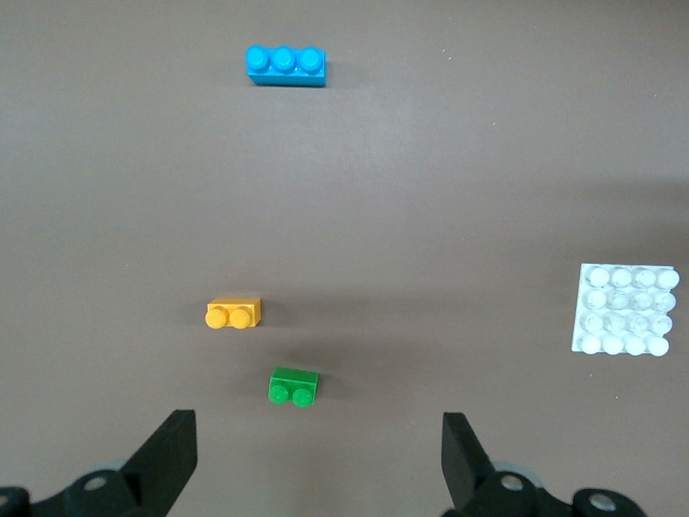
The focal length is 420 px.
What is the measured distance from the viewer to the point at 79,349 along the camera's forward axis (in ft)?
1.95

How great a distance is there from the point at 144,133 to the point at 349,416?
1.586 feet

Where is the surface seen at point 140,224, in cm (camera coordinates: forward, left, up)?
(56.6, 28.3, 5.3)

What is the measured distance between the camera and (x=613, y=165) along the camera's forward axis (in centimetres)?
55.6

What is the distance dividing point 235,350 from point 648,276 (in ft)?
1.90

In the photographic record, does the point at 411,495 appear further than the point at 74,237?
Yes

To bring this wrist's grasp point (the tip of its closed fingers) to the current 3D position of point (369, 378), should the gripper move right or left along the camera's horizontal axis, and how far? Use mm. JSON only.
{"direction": "right", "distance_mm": 42}

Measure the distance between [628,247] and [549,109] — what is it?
221 mm

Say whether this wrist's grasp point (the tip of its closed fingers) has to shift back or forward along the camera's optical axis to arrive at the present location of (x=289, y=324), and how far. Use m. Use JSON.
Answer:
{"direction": "forward", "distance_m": 0.424}

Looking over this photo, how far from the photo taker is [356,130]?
21.60 inches

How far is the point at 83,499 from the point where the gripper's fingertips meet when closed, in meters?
0.09

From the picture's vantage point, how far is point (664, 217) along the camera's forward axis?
56.8 centimetres

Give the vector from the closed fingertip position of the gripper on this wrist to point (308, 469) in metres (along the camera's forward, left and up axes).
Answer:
(0.457, 0.049, -0.246)

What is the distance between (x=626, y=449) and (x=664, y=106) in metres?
0.49

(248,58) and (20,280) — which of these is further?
(20,280)

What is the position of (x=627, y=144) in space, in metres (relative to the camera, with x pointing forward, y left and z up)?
(0.552, -0.373, 0.158)

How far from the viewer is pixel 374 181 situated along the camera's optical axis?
0.56 metres

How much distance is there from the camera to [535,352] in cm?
59.5

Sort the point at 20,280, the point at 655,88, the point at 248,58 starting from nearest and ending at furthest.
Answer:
the point at 248,58 → the point at 655,88 → the point at 20,280

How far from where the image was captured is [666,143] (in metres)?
0.55

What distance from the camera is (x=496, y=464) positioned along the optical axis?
61.9 cm

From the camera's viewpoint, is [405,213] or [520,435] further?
[520,435]

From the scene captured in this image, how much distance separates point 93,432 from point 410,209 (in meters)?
0.57

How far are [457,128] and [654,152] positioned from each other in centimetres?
26.8

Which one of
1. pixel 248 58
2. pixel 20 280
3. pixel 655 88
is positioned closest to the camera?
pixel 248 58

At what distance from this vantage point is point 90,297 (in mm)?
581

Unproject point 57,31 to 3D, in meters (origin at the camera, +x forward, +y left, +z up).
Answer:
(0.528, 0.370, 0.295)
